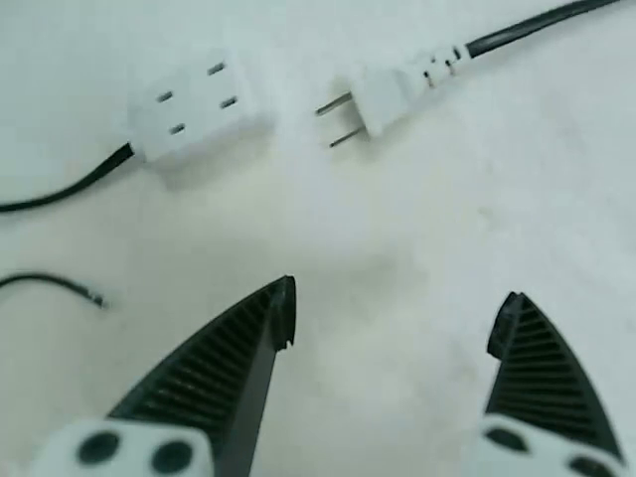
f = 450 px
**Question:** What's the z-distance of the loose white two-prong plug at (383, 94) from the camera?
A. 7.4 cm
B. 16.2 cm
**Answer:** B.

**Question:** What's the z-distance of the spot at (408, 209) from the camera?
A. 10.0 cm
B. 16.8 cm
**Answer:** B.

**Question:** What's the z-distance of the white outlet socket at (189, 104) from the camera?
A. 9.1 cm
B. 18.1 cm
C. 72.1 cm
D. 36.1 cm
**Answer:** B.

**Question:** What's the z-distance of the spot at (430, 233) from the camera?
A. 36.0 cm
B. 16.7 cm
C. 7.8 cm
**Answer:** B.

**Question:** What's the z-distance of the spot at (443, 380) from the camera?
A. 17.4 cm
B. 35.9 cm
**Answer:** A.

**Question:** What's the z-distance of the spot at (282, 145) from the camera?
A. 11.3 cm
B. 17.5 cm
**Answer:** B.

